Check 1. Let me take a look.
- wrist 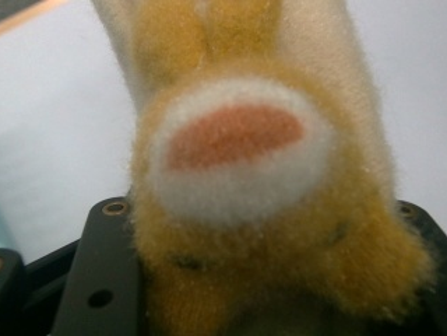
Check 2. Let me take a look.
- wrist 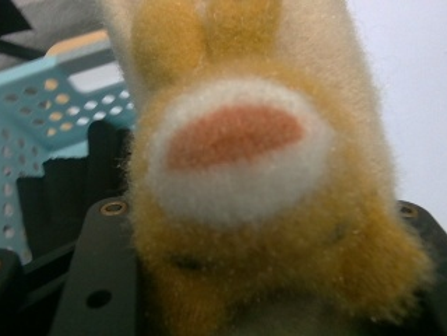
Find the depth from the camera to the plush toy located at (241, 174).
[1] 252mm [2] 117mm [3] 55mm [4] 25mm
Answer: [3] 55mm
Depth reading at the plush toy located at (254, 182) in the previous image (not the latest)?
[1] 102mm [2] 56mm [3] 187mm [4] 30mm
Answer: [2] 56mm
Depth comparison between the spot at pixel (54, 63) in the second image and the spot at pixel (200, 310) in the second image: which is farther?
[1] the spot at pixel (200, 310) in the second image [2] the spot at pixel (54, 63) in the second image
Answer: [2] the spot at pixel (54, 63) in the second image
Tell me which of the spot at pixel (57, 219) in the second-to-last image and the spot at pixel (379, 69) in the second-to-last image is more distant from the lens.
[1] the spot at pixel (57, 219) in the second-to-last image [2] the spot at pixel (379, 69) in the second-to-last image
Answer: [2] the spot at pixel (379, 69) in the second-to-last image
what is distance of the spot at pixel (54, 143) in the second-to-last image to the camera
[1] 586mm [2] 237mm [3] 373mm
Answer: [2] 237mm
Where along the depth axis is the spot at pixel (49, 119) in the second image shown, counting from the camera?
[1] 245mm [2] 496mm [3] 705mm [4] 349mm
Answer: [1] 245mm
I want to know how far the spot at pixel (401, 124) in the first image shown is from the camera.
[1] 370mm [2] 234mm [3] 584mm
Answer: [2] 234mm
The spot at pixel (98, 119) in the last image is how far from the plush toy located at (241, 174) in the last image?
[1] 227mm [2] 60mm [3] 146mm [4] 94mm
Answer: [1] 227mm
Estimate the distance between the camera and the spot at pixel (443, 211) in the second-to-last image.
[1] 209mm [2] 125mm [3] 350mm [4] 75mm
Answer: [1] 209mm
